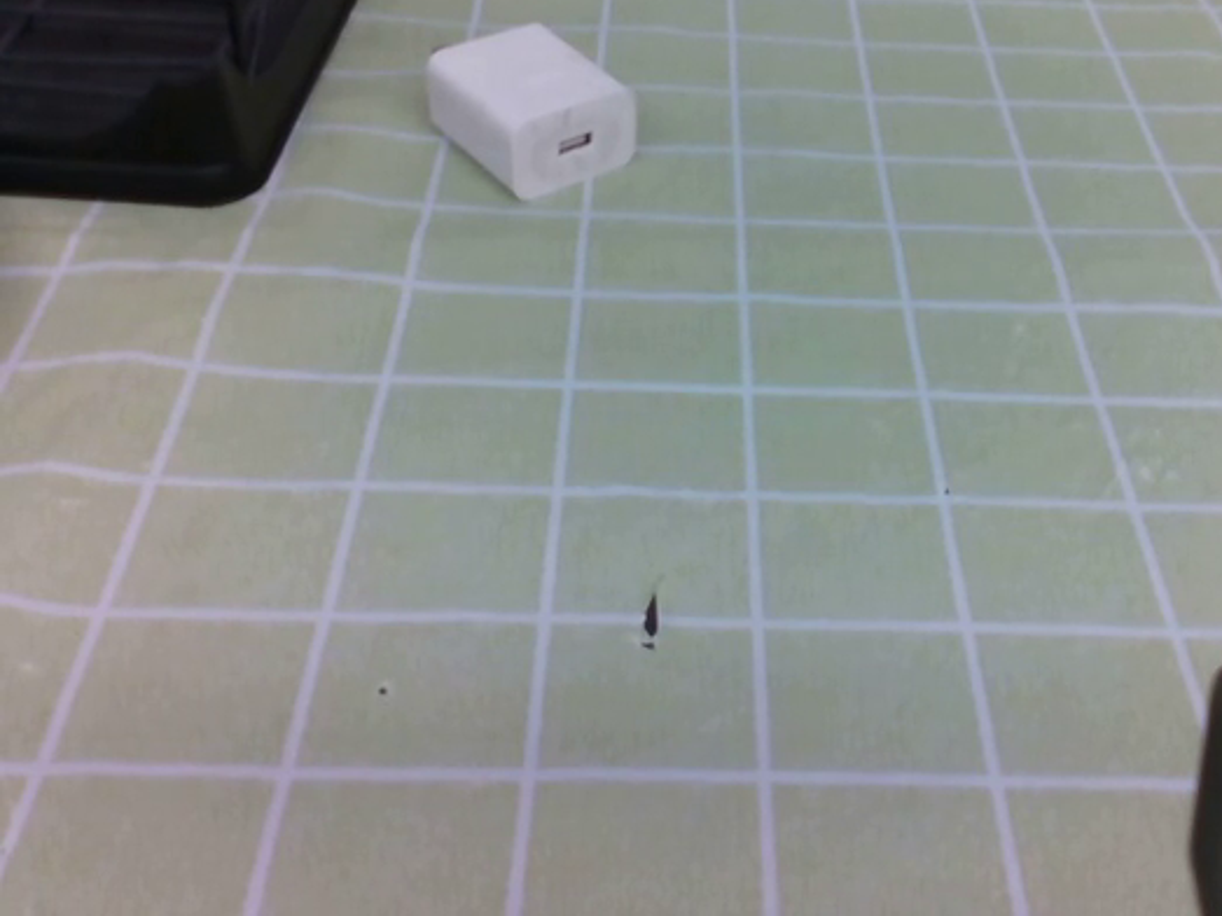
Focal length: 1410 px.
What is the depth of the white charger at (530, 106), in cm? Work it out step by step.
Actual span ≈ 6.3 cm
Opposite edges: (460, 44), (606, 172)
Span in the image = √((606 - 460)² + (172 - 44)²) = 194 px
Depth = focal length × actual span / span in the image = 1410 × 6.3 / 194 = 45.8 cm
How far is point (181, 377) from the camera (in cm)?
37.7
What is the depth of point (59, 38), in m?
0.448
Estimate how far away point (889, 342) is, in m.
0.411
